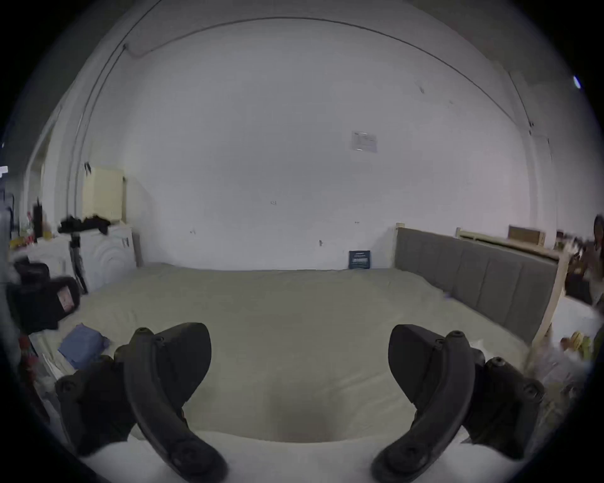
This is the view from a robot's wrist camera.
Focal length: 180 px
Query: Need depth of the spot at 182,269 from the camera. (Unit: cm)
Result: Roughly 110.9 cm.
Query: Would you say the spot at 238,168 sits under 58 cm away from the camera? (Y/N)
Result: N
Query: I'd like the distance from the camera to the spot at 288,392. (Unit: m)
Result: 0.316 m or so.
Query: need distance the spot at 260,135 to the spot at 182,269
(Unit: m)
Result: roughly 1.127 m
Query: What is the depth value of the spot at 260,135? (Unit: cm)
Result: Somewhere near 113.6 cm.
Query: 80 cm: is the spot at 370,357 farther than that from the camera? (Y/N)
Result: N
